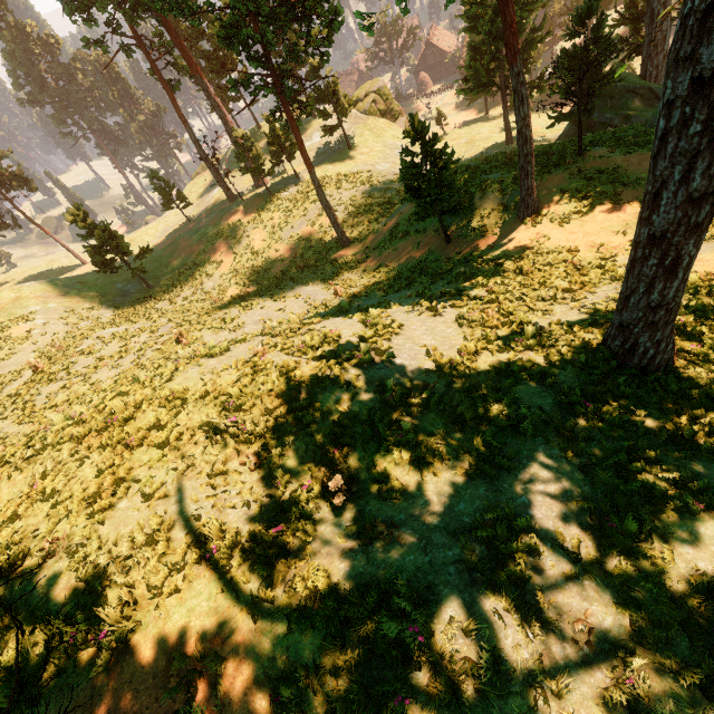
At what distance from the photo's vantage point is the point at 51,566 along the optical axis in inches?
218

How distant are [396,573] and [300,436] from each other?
10.3ft

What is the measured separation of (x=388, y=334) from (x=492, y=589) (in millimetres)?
6357

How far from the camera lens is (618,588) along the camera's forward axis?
4719 millimetres

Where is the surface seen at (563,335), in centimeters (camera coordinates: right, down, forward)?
(529, -56, 912)

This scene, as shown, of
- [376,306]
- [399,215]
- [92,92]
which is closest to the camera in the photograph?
[376,306]

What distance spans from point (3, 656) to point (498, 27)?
4239cm

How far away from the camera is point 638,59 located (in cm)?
5362

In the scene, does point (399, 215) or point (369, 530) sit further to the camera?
point (399, 215)

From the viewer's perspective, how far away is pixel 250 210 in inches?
1396

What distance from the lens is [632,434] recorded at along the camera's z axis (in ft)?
22.0

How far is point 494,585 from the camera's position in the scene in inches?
180

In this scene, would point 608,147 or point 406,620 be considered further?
point 608,147

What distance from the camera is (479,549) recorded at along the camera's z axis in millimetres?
4824

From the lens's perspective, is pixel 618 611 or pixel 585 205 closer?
pixel 618 611

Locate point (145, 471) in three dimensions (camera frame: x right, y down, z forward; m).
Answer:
(-4.03, 2.18, 6.80)

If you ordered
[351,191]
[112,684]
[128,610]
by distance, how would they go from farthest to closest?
1. [351,191]
2. [128,610]
3. [112,684]

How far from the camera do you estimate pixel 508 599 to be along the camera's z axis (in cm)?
441

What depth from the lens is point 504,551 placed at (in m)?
4.71

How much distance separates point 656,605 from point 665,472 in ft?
7.23

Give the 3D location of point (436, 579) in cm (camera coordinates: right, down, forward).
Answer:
(101, 281, 450)

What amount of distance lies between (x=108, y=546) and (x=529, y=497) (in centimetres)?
663

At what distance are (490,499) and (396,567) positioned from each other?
180cm
